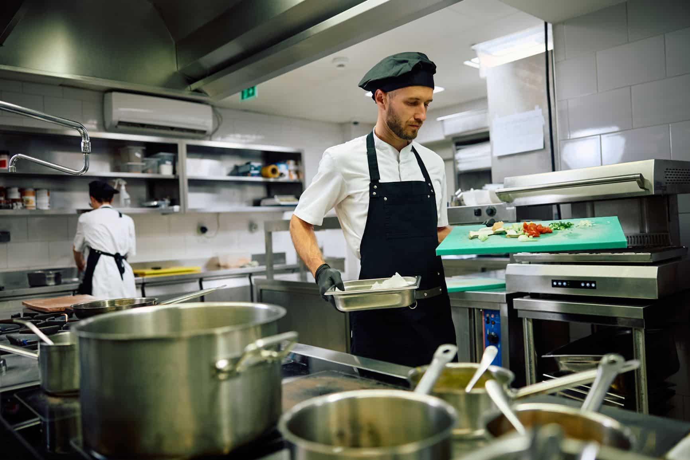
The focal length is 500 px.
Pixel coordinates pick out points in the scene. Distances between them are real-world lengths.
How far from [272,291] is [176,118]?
2373 mm

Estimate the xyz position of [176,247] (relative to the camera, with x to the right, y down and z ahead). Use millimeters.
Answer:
(-1894, 195, 5660)

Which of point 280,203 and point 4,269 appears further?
point 280,203

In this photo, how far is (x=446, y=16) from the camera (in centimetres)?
356

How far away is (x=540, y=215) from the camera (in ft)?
10.0

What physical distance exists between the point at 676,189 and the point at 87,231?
4158 millimetres

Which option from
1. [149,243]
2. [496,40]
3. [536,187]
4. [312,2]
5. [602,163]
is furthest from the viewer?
[149,243]

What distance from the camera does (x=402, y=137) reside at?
6.23 feet

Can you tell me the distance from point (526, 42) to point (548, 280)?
2.09 meters

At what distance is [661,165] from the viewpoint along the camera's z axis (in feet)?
6.89

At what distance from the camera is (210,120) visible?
17.7ft

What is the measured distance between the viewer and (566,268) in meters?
2.16

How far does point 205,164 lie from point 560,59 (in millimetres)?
4047

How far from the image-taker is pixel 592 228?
2.07 meters

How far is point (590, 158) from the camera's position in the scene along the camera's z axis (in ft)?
9.87

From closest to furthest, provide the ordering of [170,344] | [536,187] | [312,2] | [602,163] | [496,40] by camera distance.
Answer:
1. [170,344]
2. [312,2]
3. [536,187]
4. [602,163]
5. [496,40]

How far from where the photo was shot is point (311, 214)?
1.88m

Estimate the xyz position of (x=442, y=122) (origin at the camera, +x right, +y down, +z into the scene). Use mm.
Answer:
(1228, -1359, 6383)

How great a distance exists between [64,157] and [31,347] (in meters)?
4.11

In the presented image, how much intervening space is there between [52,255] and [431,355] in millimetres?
4330

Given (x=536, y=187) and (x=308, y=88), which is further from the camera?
(x=308, y=88)

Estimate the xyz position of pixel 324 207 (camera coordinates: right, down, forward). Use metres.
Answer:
(-0.08, -0.08, 1.89)
